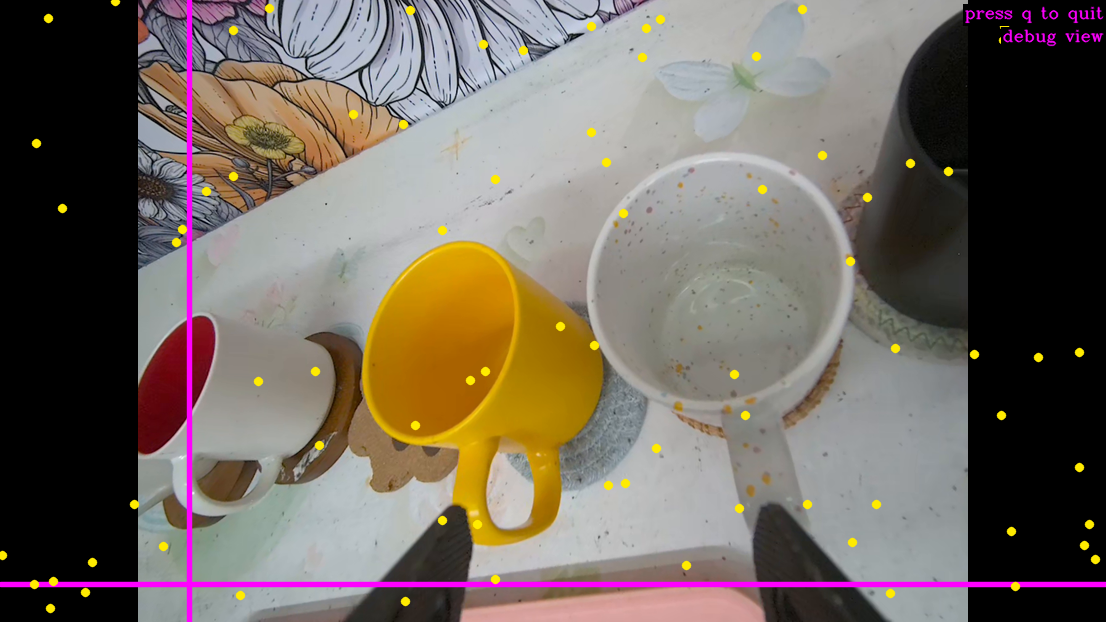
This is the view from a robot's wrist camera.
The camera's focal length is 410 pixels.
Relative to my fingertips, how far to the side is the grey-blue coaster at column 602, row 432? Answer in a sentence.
The left/right gap between the gripper fingers and the grey-blue coaster at column 602, row 432 measures 3 mm left.

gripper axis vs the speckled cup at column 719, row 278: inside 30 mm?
No

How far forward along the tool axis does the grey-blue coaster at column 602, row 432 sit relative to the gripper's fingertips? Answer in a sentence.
Looking down the gripper's axis, the fingertips are behind the grey-blue coaster at column 602, row 432 by 116 mm.

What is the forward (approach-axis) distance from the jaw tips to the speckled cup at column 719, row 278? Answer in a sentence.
Moving straight along its axis, the tool tip reaches the level of the speckled cup at column 719, row 278 after 146 mm.

